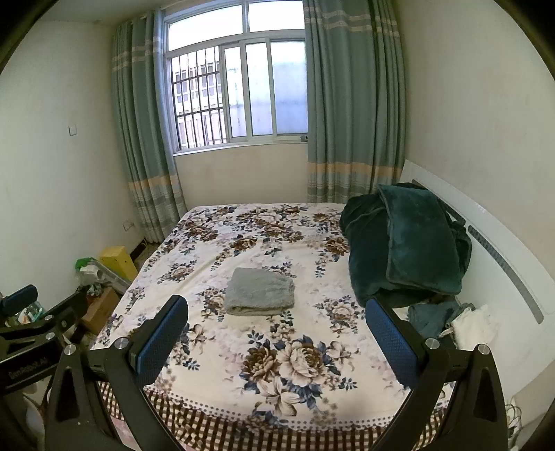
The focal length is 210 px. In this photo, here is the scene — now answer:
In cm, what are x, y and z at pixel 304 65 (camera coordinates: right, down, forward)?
(25.6, -163.9, 158.5)

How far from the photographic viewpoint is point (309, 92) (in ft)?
5.062

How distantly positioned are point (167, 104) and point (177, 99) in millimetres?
257

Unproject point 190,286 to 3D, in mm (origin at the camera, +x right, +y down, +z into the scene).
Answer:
(-503, 305, 1119)

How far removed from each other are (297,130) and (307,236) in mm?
1161

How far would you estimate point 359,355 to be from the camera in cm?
72.3

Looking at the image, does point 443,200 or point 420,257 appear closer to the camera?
point 420,257

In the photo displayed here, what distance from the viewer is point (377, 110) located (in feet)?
5.001

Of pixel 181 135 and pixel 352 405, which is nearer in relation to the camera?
pixel 352 405

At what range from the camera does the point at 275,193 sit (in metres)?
2.123

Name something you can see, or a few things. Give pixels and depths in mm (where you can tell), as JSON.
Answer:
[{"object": "dark green blanket", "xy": [405, 243], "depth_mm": 859}, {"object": "floral bedspread", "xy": [243, 229], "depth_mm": 1613}, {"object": "white headboard", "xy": [493, 236]}]

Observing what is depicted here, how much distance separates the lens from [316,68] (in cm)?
139.5

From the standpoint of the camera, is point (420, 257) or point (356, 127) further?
point (356, 127)

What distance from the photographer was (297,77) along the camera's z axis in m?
1.662

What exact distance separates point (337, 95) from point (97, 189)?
8.175 feet

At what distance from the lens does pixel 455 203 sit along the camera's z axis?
102.3 centimetres

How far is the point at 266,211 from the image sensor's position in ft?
6.012

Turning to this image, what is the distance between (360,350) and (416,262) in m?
0.452
